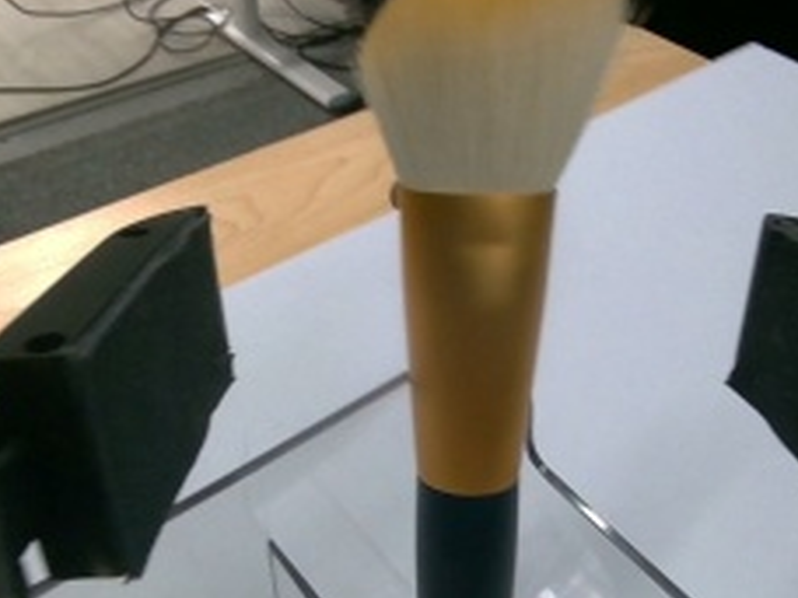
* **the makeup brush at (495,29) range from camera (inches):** 3
